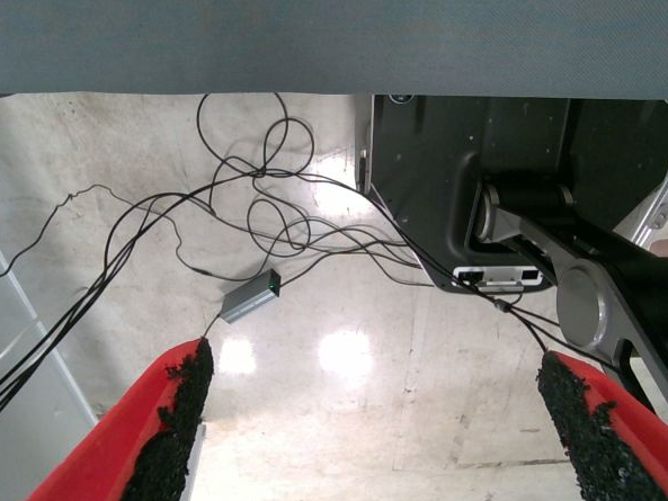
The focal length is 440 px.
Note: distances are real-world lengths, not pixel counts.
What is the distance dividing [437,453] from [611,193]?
1678 mm

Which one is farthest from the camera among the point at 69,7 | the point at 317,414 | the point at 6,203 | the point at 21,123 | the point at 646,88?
the point at 317,414

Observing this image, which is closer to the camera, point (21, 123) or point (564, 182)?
point (564, 182)

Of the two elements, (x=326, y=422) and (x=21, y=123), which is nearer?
(x=21, y=123)

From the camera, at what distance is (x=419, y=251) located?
36.62 inches

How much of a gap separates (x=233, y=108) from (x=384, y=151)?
1.456 feet

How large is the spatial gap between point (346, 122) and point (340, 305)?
0.65m

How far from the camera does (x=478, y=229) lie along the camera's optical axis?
2.978 feet

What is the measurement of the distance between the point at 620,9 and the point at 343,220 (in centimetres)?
111.9

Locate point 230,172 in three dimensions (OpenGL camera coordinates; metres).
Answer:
(-0.281, 0.211, -1.196)

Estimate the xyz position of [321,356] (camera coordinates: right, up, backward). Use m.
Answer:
(-0.047, -0.407, -1.680)

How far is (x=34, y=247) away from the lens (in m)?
1.33

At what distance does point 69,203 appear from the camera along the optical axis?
1.24m

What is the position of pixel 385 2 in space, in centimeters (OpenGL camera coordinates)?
(2.2, 10.5, -18.6)

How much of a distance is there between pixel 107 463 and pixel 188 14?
0.597 ft

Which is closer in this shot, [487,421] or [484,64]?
[484,64]

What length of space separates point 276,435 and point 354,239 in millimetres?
1157

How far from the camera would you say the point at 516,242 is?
80.2 cm

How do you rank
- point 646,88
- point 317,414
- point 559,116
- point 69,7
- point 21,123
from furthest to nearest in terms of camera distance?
point 317,414
point 21,123
point 559,116
point 646,88
point 69,7

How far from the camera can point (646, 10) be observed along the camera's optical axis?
0.19 metres

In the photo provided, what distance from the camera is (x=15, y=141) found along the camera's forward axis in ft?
3.71

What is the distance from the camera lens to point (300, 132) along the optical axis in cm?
113.5

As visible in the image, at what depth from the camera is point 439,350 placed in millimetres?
1676
